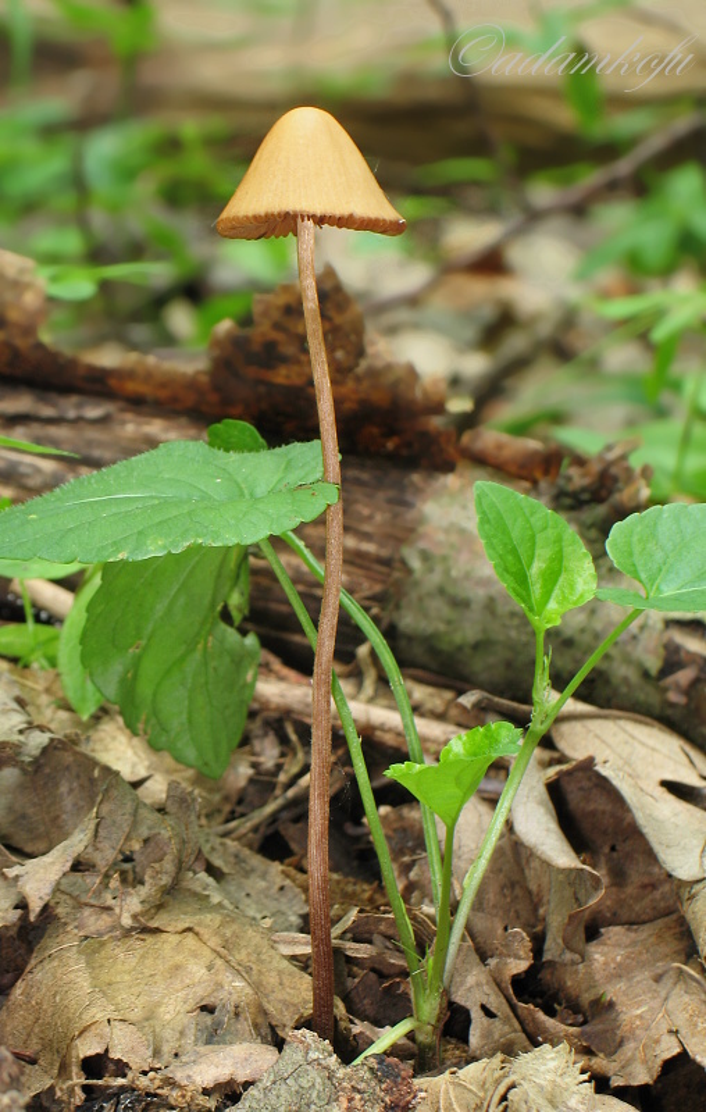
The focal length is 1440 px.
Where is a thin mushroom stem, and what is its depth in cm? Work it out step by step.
Location: (324, 651)
Endpoints: (307, 217), (330, 1040)
Apparent size = sqrt((330 - 307)^2 + (1040 - 217)^2) = 823 px
True size: about 11.5 cm
Distance = focal length * true size / apparent size = 1440 * 11.5 / 823 = 20.1 cm
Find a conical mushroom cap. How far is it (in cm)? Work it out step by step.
Location: (307, 182)
Endpoints: (235, 191), (374, 178)
Apparent size = sqrt((374 - 235)^2 + (191 - 178)^2) = 140 px
True size: about 1.9 cm
Distance = focal length * true size / apparent size = 1440 * 1.9 / 140 = 19.5 cm
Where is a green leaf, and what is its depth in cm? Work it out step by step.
Location: (175, 653)
Endpoints: (150, 562), (211, 776)
Apparent size = sqrt((211 - 150)^2 + (776 - 562)^2) = 223 px
True size: about 3.6 cm
Distance = focal length * true size / apparent size = 1440 * 3.6 / 223 = 23.2 cm
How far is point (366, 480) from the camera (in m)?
0.28
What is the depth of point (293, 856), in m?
0.24
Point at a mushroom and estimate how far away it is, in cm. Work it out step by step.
Location: (299, 206)
Endpoints: (306, 109), (327, 1033)
Apparent size = sqrt((327 - 306)^2 + (1033 - 109)^2) = 924 px
True size: about 12.9 cm
Distance = focal length * true size / apparent size = 1440 * 12.9 / 924 = 20.1 cm
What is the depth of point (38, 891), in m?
0.21
